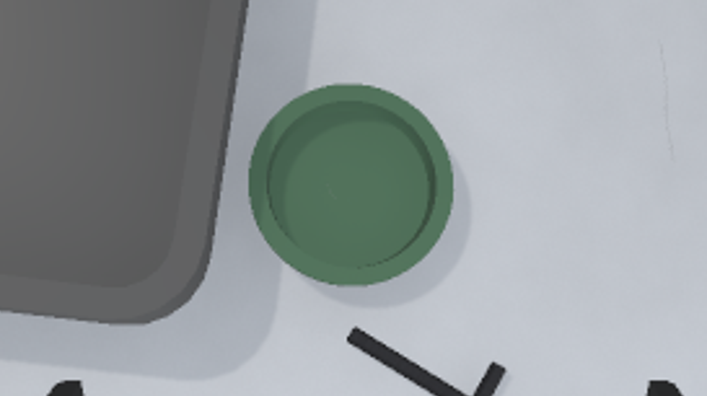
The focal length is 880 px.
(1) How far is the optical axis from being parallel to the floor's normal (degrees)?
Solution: 13 deg
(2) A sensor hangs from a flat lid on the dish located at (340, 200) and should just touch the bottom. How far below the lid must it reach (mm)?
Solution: 7 mm
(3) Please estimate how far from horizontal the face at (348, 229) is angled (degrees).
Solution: 0 deg
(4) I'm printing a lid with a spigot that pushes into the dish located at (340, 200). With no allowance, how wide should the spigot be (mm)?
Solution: 46 mm
